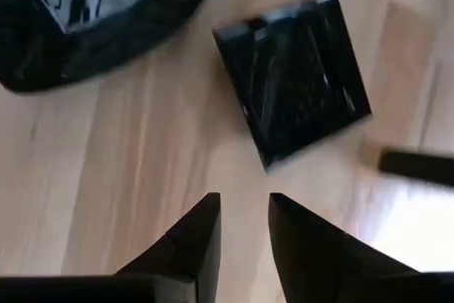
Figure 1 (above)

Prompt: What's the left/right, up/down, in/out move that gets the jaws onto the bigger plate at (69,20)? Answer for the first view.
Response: Approximately 66 millimetres left, 59 millimetres up and 32 millimetres forward.

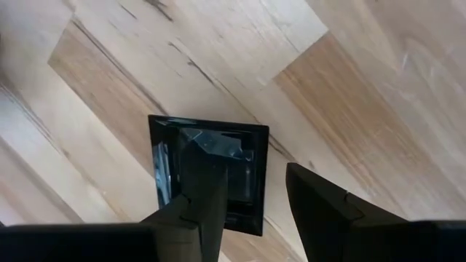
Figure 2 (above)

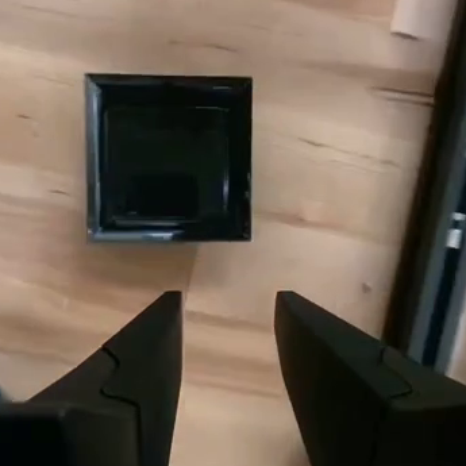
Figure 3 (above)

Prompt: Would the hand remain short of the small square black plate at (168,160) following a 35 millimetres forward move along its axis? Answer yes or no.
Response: yes

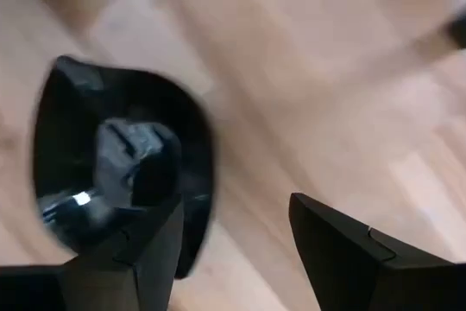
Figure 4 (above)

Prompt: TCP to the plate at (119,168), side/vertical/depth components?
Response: Shift 57 millimetres left, 1 millimetre up and 31 millimetres forward.

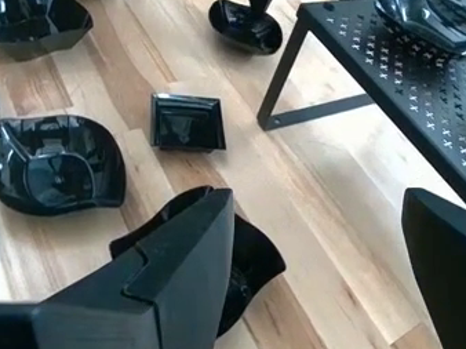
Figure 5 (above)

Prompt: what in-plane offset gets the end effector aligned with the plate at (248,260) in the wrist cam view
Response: Correction is 34 millimetres left and 138 millimetres down.

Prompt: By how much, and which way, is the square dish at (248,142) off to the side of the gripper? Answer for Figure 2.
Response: 5 millimetres left.

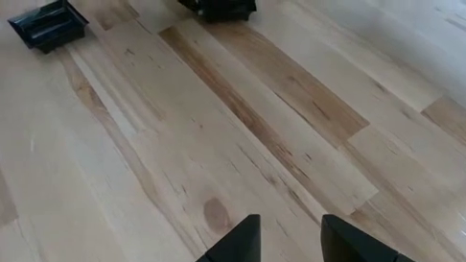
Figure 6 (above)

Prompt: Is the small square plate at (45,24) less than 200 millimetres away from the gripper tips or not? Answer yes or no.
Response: no

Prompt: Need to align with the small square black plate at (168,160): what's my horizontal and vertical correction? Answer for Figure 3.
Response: I'd say 21 millimetres left and 21 millimetres up.

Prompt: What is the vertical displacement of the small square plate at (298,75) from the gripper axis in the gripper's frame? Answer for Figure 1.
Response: Estimate: 36 millimetres up.

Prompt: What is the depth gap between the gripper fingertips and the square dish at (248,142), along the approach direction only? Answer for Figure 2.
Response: 21 millimetres.

